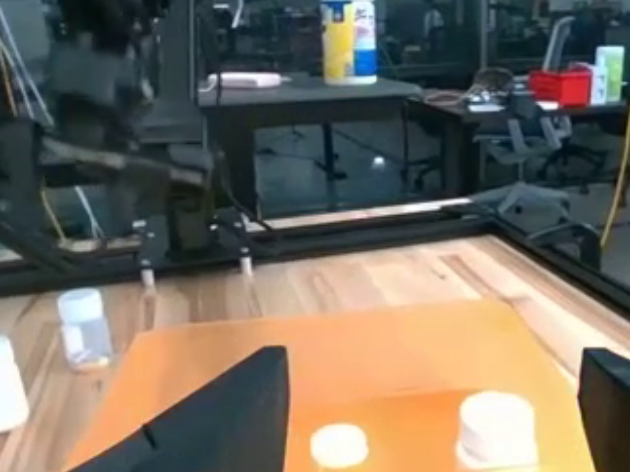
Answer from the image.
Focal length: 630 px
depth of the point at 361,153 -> About 3603 mm.
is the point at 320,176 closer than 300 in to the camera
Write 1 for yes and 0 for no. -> 1
